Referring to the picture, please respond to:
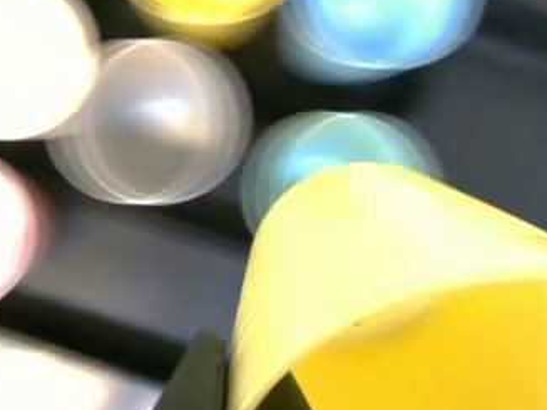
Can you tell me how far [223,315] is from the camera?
0.328 m

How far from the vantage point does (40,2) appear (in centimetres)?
23.9

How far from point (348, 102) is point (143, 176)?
0.468 feet

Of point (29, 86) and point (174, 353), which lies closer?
point (29, 86)

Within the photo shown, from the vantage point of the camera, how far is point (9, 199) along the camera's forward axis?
22.7 cm

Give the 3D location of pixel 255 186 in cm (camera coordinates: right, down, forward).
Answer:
(-1.2, -1.1, 32.1)

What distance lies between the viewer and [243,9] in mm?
262

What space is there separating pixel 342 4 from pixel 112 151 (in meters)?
0.134

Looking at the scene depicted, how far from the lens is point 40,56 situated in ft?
0.777

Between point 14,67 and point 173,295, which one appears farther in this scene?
point 173,295

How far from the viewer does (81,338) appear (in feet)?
1.034

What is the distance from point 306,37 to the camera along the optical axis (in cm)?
27.2

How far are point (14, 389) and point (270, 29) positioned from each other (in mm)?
265

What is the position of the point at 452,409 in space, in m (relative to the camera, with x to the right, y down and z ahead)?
(0.046, 0.053, 0.148)

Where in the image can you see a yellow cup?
(484, 350)

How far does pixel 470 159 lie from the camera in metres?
0.364

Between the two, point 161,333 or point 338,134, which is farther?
point 161,333

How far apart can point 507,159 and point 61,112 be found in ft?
0.914
